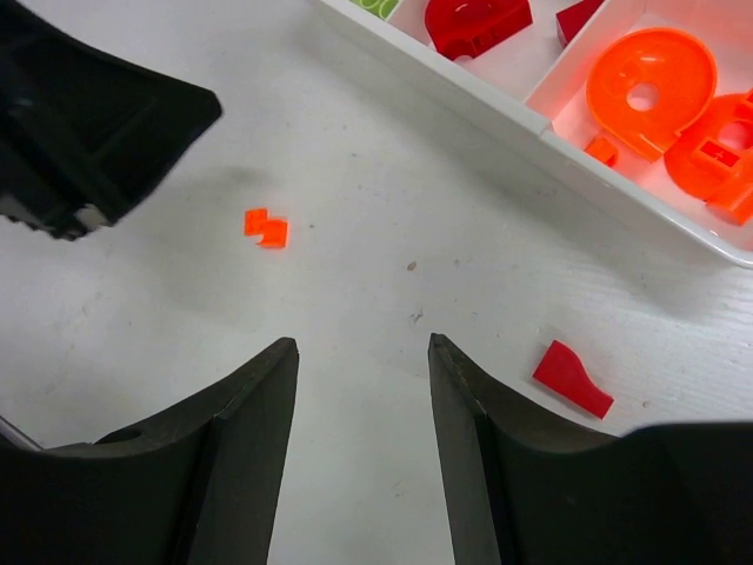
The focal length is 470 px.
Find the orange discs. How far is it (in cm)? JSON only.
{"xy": [651, 82], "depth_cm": 19.4}
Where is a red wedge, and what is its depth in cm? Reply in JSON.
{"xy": [573, 379], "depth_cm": 19.4}
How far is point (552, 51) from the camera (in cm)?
22.8
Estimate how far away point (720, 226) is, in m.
0.191
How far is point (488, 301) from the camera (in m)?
0.228
